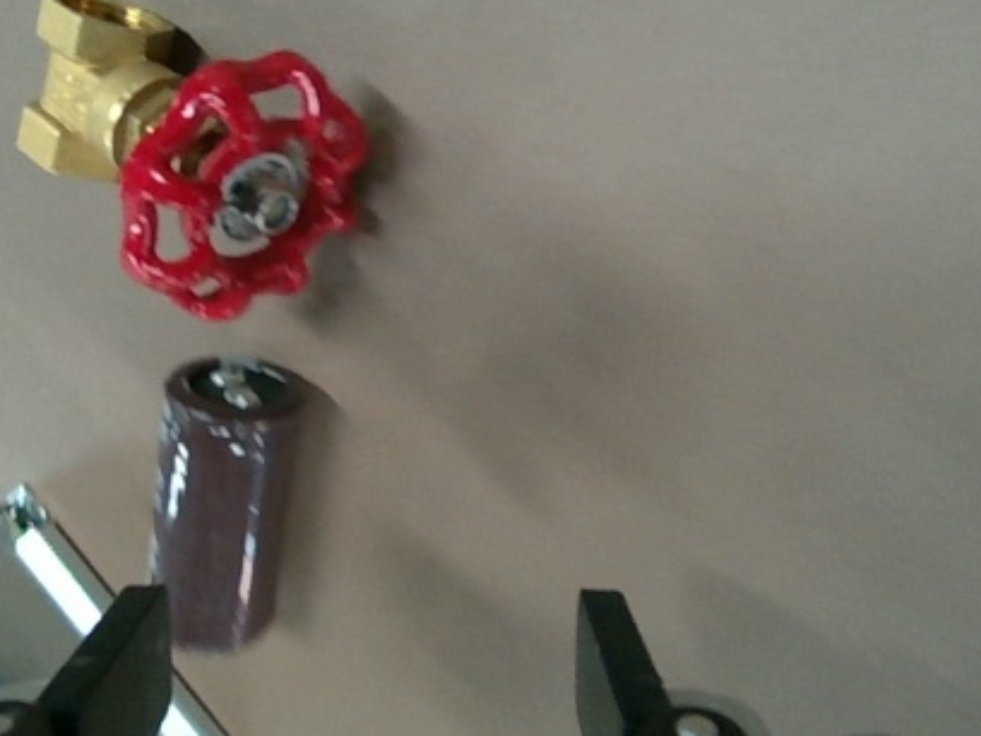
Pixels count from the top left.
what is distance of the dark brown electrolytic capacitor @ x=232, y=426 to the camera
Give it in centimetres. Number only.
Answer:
19.2
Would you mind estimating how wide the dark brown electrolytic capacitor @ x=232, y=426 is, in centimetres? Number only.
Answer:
2.7
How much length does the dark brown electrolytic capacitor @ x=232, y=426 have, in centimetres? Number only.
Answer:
6.6
